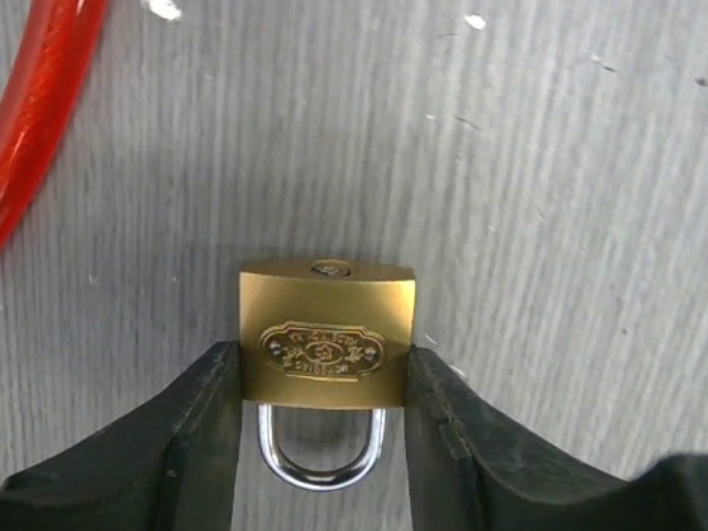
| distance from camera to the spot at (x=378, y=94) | 136 millimeters |
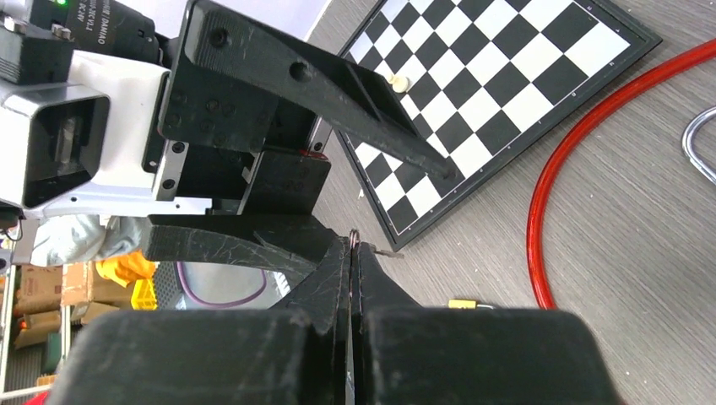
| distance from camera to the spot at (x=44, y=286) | 3139 millimeters |
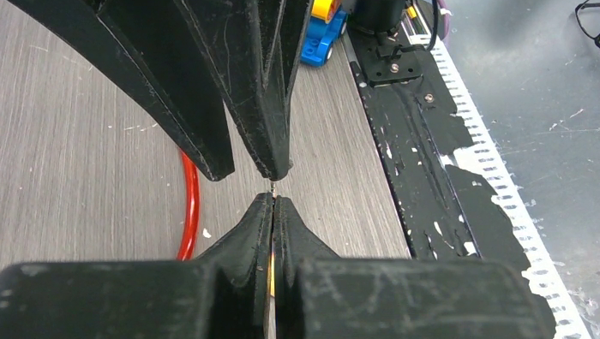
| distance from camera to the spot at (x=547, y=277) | 360 millimeters |
